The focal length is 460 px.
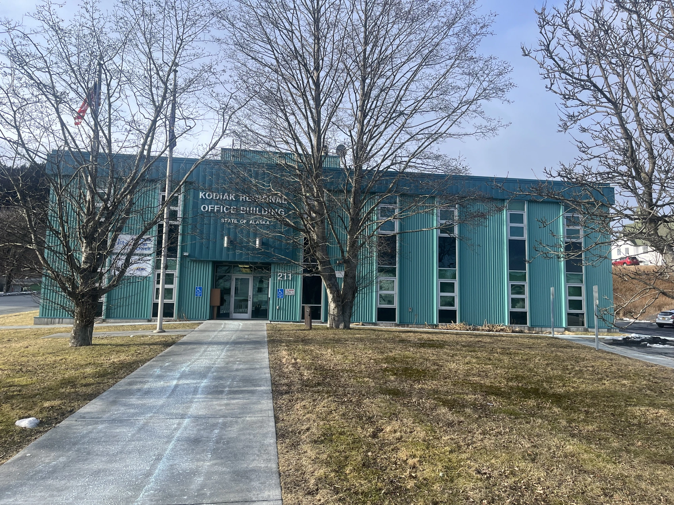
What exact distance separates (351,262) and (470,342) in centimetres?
443

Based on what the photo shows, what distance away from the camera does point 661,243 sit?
5434 mm

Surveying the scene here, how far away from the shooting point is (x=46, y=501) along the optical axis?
342cm

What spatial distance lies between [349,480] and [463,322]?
19.6 metres

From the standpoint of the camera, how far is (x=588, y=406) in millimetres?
5961

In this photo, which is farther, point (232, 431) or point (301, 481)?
point (232, 431)

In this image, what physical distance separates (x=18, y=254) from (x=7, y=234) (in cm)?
54

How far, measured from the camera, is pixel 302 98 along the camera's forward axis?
14.3 meters

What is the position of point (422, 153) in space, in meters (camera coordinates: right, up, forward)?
(2.66, 3.10, 14.30)

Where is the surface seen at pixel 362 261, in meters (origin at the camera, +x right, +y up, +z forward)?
(1.12, -0.38, 20.42)

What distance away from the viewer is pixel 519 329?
72.9 ft

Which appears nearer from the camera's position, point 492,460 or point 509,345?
point 492,460

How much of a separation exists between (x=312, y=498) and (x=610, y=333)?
73.2 feet

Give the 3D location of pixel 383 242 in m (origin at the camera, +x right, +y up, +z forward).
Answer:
(1.84, 0.38, 18.22)

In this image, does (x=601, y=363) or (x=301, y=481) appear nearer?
(x=301, y=481)

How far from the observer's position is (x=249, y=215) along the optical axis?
18.6m

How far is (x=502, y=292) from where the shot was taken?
2270 centimetres

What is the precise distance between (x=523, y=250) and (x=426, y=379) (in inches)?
696

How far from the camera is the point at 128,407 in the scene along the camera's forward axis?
5.82 metres

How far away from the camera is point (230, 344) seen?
11.1 m

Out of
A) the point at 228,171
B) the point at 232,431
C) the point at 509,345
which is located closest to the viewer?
the point at 232,431

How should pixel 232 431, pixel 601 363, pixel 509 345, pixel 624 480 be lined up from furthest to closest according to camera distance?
pixel 509 345
pixel 601 363
pixel 232 431
pixel 624 480

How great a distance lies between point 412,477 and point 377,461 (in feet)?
1.33
